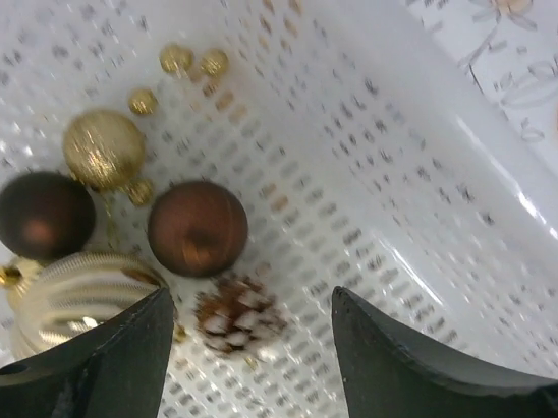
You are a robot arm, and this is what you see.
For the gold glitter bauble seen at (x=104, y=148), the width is 38 mm.
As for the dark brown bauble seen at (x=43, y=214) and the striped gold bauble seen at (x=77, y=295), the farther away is the dark brown bauble.
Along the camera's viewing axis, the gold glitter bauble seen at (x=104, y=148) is 187 mm out.
